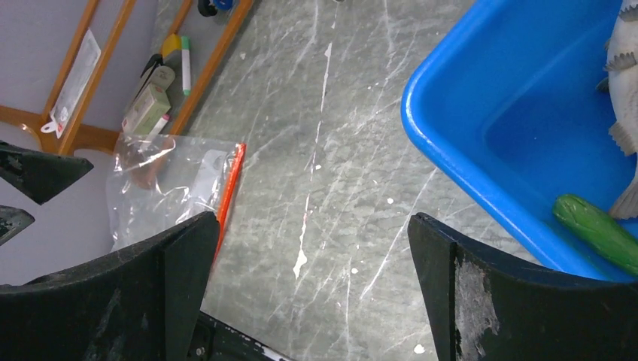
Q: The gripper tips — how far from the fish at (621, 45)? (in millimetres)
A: 280
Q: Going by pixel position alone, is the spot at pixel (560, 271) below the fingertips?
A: yes
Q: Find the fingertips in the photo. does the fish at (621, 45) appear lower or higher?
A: higher
